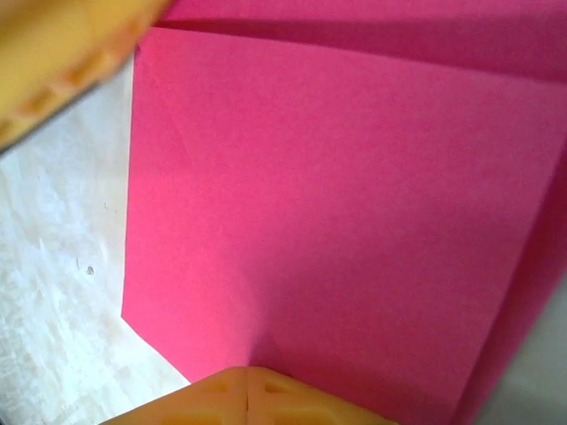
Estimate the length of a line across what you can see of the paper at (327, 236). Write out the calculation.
True span ≈ 6.1 cm
Edge pixels: (303, 380), (359, 52)
Apparent span = √((359 - 303)² + (380 - 52)²) = 333 px
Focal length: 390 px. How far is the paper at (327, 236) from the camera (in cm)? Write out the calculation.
Distance from the camera = focal length · true span / apparent span = 390 · 6.1 / 333 = 7.1 cm
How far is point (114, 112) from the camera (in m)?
0.107
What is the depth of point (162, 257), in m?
0.104
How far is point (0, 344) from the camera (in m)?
0.264
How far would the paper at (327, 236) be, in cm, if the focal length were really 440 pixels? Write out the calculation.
Distance from the camera = focal length · true span / apparent span = 440 · 6.1 / 333 = 8.1 cm
